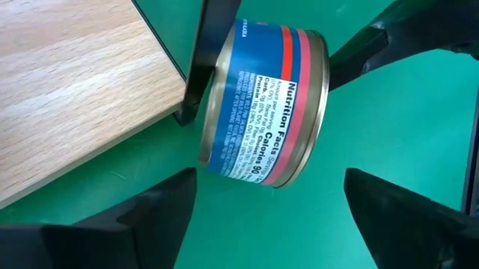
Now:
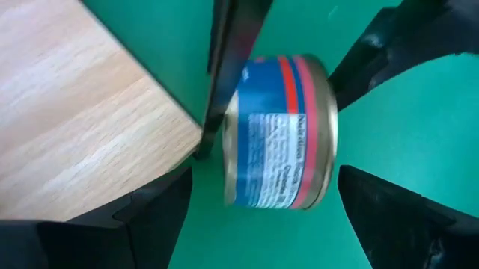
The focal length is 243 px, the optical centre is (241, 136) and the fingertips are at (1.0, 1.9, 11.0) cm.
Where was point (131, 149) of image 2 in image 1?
[110, 91]
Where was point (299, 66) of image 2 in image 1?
[301, 38]
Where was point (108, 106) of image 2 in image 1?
[94, 41]
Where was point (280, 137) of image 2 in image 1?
[267, 100]
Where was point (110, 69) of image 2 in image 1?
[103, 4]
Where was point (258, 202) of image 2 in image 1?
[233, 168]
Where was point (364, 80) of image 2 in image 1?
[361, 60]
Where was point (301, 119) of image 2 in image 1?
[292, 87]
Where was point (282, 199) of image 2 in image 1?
[257, 170]
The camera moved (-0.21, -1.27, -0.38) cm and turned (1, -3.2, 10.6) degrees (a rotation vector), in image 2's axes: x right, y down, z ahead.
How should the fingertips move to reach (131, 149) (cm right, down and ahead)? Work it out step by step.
In image 1: (110, 91)
Lens distortion: small
With the camera's turn undone = (110, 91) rotated by (-1, 3.2, -10.6) degrees = (122, 119)
Parallax in y = 119 - 149 = -30 px
Pixels from centre = 119 - 136 = -17 px
Depth = (focal length · move down - pixels from centre · move ahead) / parallax = (243 · (-1.27) - (-17) · (-0.38)) / (-30) = (-308.61 - 6.46) / (-30) = -315.07 / (-30) = 10.5 cm
Right of the camera = (x - centre x) · depth / focal length = (131 - 241) · 10.5 / 243 = -4.8 cm
Down from the camera = (y - centre y) · depth / focal length = (149 - 136) · 10.5 / 243 = 0.6 cm
From the fingertips = (right, down, depth) - fingertips = (-4.8, 0.6, 10.5) - (1.0, 1.9, 11.0) = (-5.8, -1.3, -0.5) cm
If I closed now, would that point be between the fingertips? no
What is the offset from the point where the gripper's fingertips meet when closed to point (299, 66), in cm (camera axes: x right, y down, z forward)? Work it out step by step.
In image 1: (301, 38)
Lens distortion: small
With the camera's turn undone = (301, 38) rotated by (-1, 3.2, -10.6) degrees = (296, 31)
Parallax in y = 31 - 66 = -35 px
Pixels from centre = 31 - 136 = -105 px
Depth = (focal length · move down - pixels from centre · move ahead) / parallax = (243 · (-1.27) - (-105) · (-0.38)) / (-35) = (-308.61 - 39.9) / (-35) = -348.51 / (-35) = 10.0 cm
Right of the camera = (x - centre x) · depth / focal length = (299 - 241) · 10.0 / 243 = 2.4 cm
Down from the camera = (y - centre y) · depth / focal length = (66 - 136) · 10.0 / 243 = -2.9 cm
From the fingertips = (right, down, depth) - fingertips = (2.4, -2.9, 10.0) - (1.0, 1.9, 11.0) = (1.4, -4.8, -1.0) cm
If I closed now, would that point be between the fingertips? no
